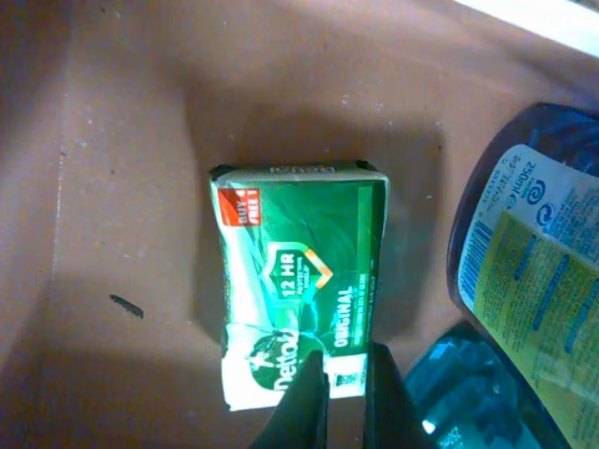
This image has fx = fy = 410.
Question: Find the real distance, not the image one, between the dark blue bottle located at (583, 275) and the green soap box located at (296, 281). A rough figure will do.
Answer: 8 cm

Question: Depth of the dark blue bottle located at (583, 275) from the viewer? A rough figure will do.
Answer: 8 cm

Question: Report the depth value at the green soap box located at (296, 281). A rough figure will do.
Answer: 13 cm

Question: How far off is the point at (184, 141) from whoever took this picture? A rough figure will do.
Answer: 14 cm

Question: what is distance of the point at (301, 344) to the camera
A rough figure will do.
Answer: 14 cm

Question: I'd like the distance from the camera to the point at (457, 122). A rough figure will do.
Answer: 14 cm

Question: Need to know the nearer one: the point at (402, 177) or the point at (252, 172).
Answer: The point at (252, 172)

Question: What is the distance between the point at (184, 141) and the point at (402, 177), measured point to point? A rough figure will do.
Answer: 8 cm

